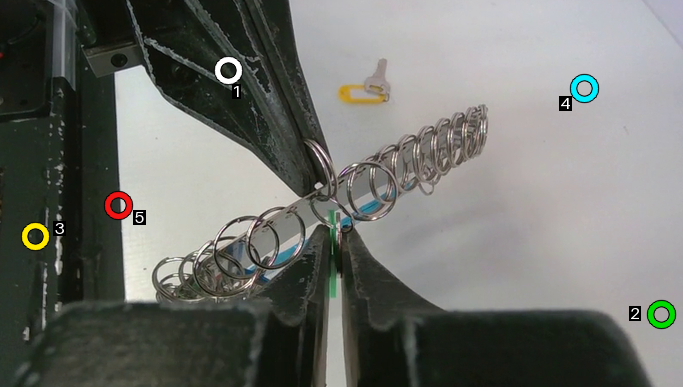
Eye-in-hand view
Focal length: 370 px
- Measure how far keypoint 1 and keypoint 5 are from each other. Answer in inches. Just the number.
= 9.2
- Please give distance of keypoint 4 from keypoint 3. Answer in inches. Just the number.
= 22.2
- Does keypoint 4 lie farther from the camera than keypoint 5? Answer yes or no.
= Yes.
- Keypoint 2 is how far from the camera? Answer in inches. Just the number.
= 12.9
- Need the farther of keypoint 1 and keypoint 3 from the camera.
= keypoint 3
